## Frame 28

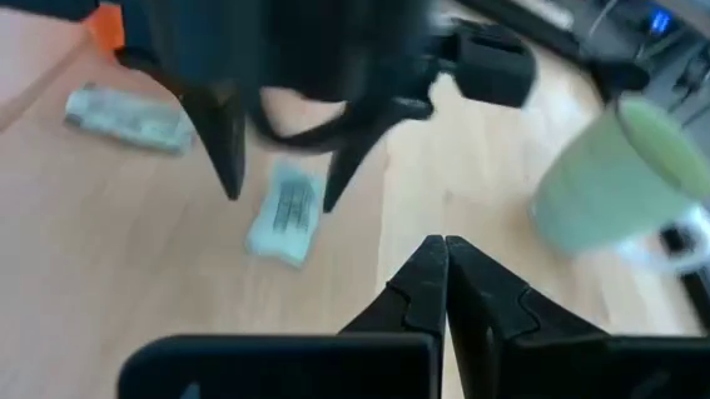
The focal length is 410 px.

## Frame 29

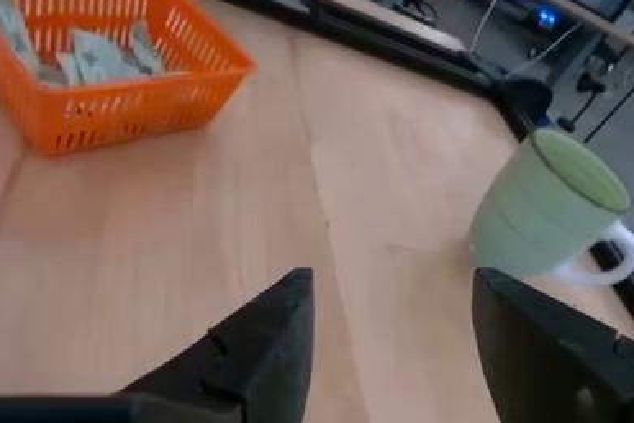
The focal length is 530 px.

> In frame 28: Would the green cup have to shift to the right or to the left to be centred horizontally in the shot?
Left
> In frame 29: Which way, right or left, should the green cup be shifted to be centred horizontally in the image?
Left
